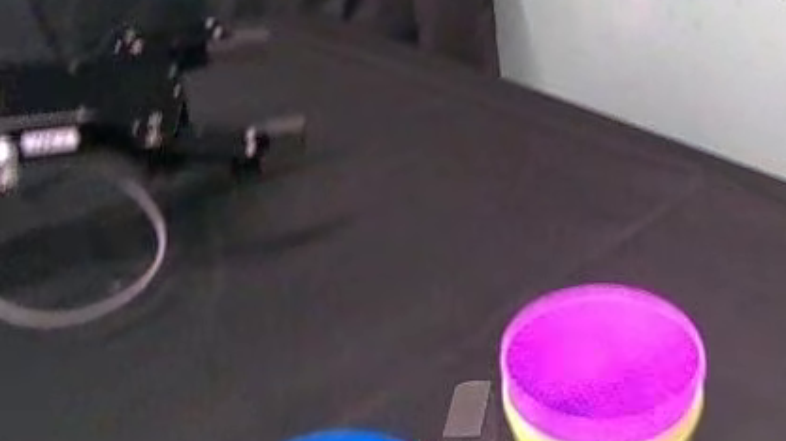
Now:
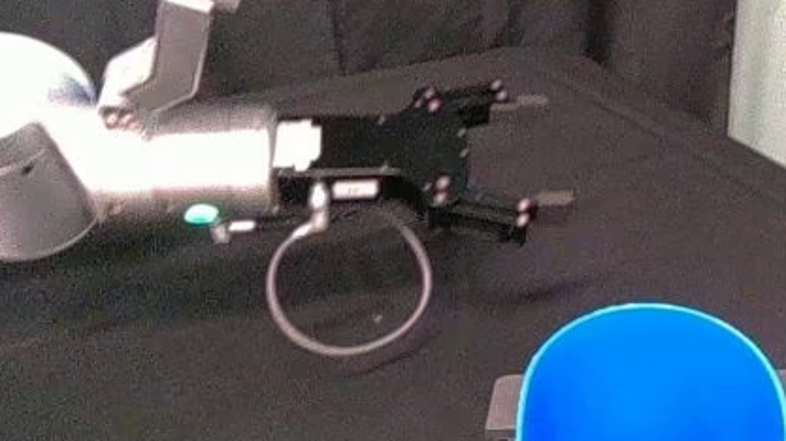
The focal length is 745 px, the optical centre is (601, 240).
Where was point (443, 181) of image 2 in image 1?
[154, 119]
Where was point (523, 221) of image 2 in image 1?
[251, 150]
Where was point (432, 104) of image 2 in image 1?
[135, 46]
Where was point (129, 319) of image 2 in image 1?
out of view
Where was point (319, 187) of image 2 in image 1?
[3, 141]
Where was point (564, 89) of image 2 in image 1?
[317, 48]
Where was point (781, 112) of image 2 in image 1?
[552, 56]
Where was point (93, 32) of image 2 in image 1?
out of view
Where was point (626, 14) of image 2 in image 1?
out of view
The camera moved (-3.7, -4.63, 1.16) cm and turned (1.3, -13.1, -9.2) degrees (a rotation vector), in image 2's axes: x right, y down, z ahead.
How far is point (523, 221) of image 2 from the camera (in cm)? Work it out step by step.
Match in image 1: (251, 150)
Lens distortion: small
Corrected for the turn = (251, 150) rotated by (-1.3, 13.1, 9.2) degrees = (457, 135)
Parallax in y = 135 - 221 = -86 px
Pixels from centre = 135 - 240 = -105 px
Depth = (focal length * move down - pixels from centre * move ahead) / parallax = (745 * (-4.63) - (-105) * 1.16) / (-86) = (-3449.35 - (-121.8)) / (-86) = -3327.55 / (-86) = 38.7 cm
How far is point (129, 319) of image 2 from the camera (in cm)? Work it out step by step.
Match in image 1: out of view, so can't triangulate
Depth by eye: about 43.9 cm
